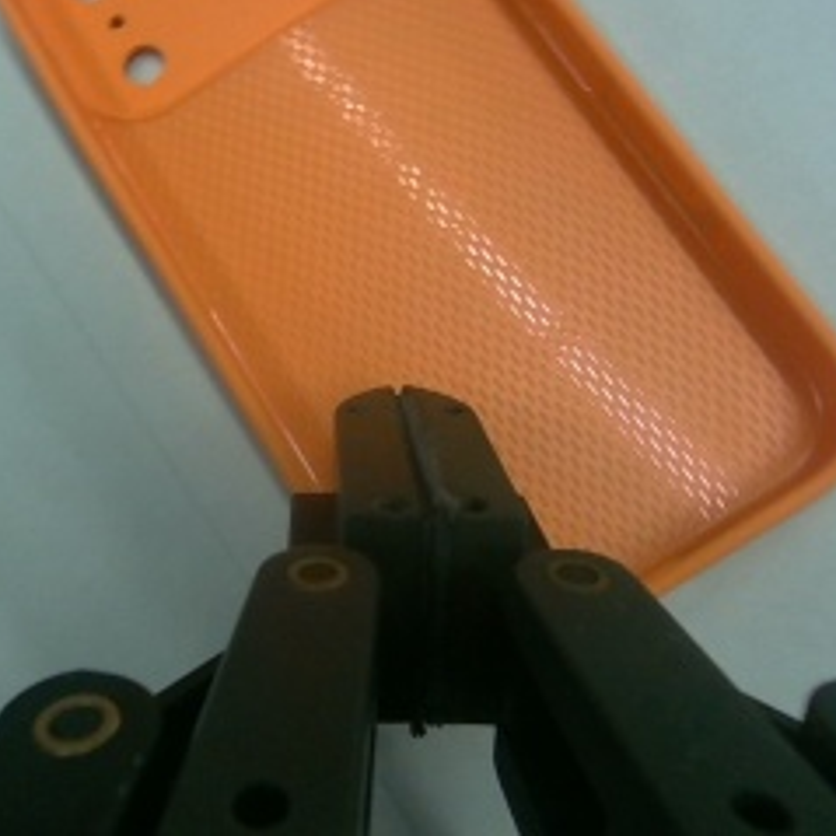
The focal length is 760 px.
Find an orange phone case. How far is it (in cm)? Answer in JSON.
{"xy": [424, 208], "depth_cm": 12.4}
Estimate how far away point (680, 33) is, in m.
0.123
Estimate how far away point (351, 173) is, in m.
0.127
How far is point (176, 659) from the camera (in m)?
0.120
